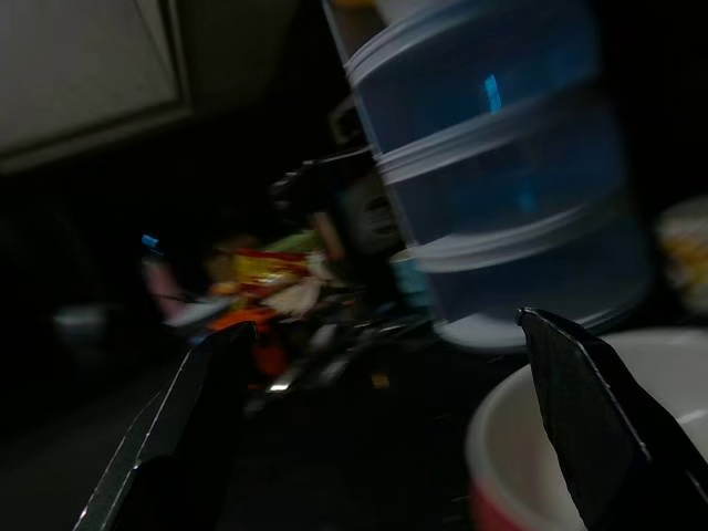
Straight-line distance, the surface at (608, 441) to the surface at (252, 409): 20 inches.
The surface at (368, 106) appears at a camera distance of 20 inches.
The surface at (458, 305) is at a depth of 20 inches.
Measured in 3D, the distance from the surface at (285, 270) to the surface at (368, 106) is 26 inches.
Measured from the camera, the surface at (176, 392) is 3 inches away.
From where the picture was taken, the surface at (285, 270) is about 43 inches away.
Of the surface at (697, 236) and the surface at (608, 441), the one farther from the camera is the surface at (697, 236).
In this image, the depth of the surface at (252, 409) is roughly 21 inches.
